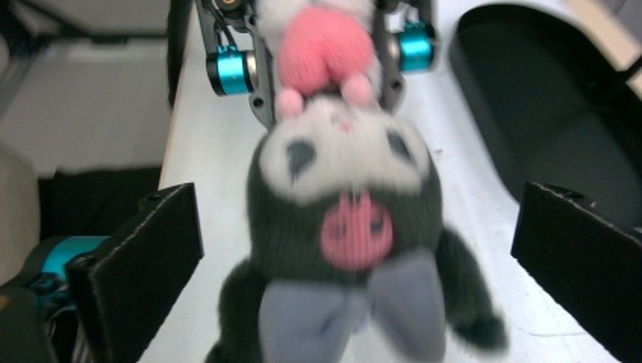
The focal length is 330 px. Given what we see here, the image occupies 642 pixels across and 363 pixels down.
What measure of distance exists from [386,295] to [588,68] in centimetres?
43.9

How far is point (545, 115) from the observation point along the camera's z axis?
1.129 feet

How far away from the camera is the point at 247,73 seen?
0.447ft

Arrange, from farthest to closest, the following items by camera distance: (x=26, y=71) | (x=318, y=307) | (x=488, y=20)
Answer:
1. (x=26, y=71)
2. (x=488, y=20)
3. (x=318, y=307)

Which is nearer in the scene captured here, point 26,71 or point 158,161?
point 158,161

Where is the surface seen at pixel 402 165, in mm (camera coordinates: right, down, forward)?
(17, -3, 70)

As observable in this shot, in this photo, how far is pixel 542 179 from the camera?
30.1 cm

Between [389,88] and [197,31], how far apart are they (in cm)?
40.1

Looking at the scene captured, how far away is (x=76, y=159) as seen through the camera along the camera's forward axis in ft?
3.702

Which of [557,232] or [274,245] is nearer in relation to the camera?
[274,245]

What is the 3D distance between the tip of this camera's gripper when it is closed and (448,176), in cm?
22.0

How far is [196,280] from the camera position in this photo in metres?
0.250

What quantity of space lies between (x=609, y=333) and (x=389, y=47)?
9.1 centimetres

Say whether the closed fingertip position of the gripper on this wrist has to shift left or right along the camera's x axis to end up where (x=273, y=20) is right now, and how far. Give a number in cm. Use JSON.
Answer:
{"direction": "left", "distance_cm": 2.3}

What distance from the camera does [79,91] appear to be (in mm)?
1298

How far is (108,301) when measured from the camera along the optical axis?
2.50 inches

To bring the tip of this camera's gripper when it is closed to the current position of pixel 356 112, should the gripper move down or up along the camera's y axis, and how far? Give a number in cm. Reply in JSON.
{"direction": "up", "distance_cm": 2.2}

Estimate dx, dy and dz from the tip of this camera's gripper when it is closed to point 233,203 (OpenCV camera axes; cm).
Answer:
(-8.4, 1.3, 17.3)

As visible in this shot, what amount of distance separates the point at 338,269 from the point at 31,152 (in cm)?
148.6

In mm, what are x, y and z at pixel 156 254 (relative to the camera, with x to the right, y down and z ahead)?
(-41, 18, 81)

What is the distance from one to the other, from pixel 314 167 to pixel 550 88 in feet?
1.334

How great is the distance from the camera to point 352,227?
0.217ft

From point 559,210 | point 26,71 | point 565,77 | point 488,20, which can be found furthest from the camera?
point 26,71

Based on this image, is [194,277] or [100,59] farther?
[100,59]

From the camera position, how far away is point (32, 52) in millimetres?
1389

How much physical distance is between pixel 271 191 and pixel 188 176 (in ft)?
0.836

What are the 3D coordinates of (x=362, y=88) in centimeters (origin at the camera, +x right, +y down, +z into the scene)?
(1.0, -2.2, 7.9)
